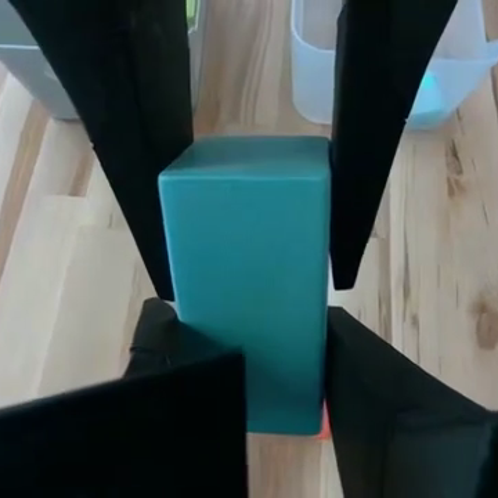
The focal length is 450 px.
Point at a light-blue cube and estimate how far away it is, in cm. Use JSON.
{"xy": [244, 187], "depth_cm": 7.2}
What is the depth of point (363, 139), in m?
0.073
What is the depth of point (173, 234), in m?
0.077
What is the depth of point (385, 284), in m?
0.300
